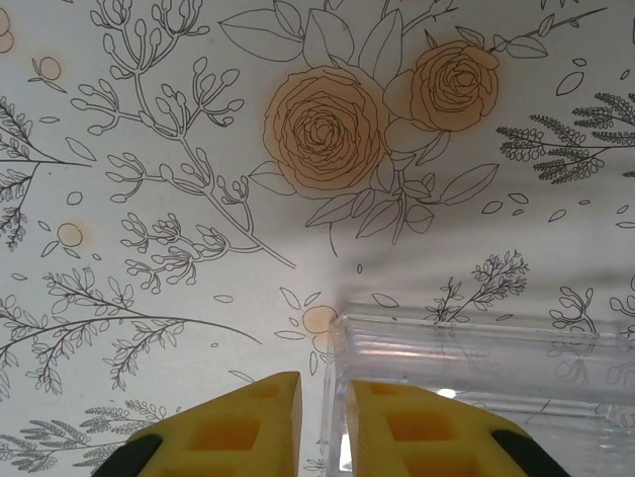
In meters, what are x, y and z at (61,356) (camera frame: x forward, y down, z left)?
(0.154, 0.047, 0.101)

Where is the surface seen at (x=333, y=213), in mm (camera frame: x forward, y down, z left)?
(132, -8, -5)

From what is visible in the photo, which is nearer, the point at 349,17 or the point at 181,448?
the point at 181,448

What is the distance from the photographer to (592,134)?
0.120m

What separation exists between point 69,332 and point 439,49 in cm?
16.5

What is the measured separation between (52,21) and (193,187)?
65mm

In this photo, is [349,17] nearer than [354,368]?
Yes

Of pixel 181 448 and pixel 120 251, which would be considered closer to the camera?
pixel 181 448

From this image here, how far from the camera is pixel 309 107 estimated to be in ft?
0.405

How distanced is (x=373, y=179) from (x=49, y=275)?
12.3 cm

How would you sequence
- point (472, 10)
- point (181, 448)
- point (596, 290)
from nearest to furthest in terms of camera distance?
point (181, 448), point (472, 10), point (596, 290)

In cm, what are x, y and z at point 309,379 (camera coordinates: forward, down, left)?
(15.0, 5.4, 0.3)

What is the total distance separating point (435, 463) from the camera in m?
0.058

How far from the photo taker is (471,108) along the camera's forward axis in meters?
0.121

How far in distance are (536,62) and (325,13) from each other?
6.4cm

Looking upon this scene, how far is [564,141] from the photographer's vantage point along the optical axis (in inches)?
4.78

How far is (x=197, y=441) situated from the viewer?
0.065 meters

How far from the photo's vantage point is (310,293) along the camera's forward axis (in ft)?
0.461

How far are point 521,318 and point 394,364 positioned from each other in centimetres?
4.8

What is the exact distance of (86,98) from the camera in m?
0.126

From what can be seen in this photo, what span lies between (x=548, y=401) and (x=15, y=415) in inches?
8.41

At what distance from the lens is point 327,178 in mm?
129

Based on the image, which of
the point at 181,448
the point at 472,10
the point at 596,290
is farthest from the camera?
the point at 596,290
